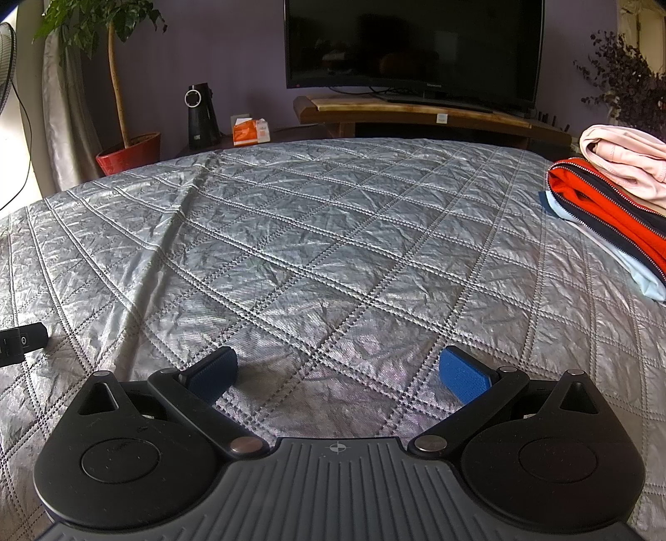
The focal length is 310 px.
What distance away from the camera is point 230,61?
3.310 ft

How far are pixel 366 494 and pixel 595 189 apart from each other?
31.0cm

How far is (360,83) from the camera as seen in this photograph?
0.930 metres

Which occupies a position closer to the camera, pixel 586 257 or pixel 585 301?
pixel 585 301

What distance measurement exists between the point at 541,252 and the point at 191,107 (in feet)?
3.803

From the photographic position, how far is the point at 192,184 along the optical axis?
0.348m

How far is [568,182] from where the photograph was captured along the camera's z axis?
0.761 ft

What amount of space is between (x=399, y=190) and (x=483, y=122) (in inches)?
35.20

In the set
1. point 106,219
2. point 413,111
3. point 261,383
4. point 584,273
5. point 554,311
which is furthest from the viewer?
point 413,111

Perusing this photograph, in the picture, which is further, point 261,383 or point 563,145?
point 563,145

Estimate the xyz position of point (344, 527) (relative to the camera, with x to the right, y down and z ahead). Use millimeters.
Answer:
(1, 37, 36)

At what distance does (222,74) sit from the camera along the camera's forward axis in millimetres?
1035

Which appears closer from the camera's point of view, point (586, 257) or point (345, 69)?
point (586, 257)

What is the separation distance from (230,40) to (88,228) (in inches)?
45.86

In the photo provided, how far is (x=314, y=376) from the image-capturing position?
0.497 ft

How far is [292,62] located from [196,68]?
1.645 feet

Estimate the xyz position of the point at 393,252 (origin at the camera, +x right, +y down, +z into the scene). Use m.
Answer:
(0.041, -0.023, 0.236)

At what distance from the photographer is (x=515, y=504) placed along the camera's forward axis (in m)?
0.036

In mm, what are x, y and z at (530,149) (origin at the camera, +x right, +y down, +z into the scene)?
(790, -549, 1021)

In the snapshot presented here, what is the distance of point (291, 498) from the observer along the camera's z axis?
0.043 metres

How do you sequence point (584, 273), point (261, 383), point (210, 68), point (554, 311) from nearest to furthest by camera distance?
point (261, 383)
point (554, 311)
point (584, 273)
point (210, 68)

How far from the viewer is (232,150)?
0.456m
